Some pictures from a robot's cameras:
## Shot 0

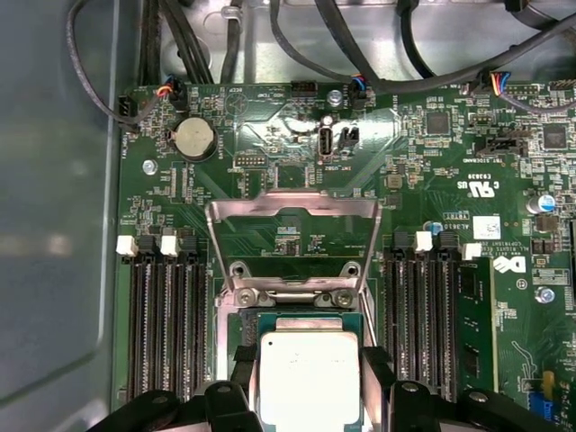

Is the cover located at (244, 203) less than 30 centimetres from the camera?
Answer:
Yes
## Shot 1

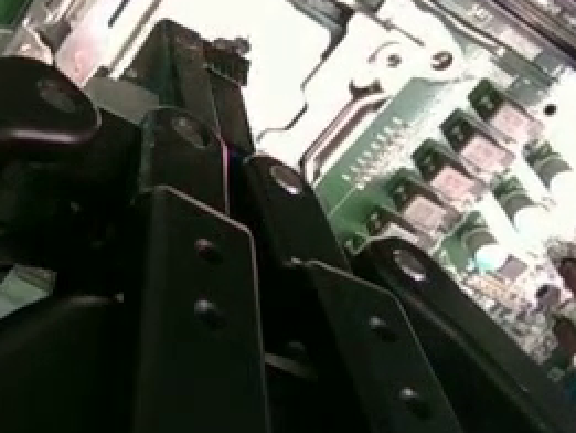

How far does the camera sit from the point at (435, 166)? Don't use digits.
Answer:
Twenty-three centimetres
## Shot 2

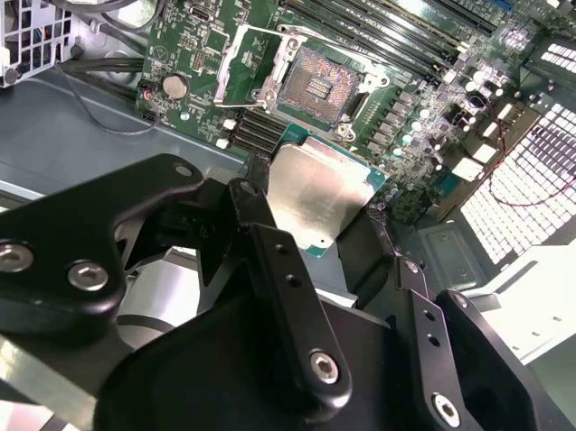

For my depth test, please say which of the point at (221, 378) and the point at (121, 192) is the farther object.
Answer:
The point at (121, 192)
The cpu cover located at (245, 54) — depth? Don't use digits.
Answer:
Twenty-nine centimetres
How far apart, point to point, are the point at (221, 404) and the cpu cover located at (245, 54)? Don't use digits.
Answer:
Twenty-nine centimetres
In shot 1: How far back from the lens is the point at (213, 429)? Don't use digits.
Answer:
Seven centimetres
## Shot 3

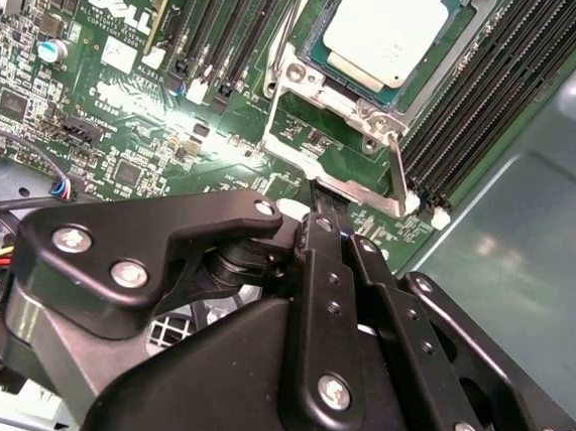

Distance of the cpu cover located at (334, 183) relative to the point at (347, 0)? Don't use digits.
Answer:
Eight centimetres
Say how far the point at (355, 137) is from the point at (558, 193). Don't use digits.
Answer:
Nine centimetres
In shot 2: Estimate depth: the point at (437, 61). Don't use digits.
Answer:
Twenty-nine centimetres
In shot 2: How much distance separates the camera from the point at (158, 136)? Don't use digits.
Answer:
Thirty-two centimetres
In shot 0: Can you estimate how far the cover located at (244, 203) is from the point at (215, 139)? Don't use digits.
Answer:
Four centimetres
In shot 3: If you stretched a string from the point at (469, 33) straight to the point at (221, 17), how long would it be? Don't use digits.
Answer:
Eleven centimetres
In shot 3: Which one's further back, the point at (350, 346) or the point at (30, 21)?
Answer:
The point at (30, 21)
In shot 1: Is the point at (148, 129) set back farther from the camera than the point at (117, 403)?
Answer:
Yes
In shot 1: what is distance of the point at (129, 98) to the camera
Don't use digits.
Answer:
Fourteen centimetres
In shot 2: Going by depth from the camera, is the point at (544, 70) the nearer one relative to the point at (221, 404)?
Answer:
No
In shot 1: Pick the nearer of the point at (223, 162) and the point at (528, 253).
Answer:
The point at (223, 162)
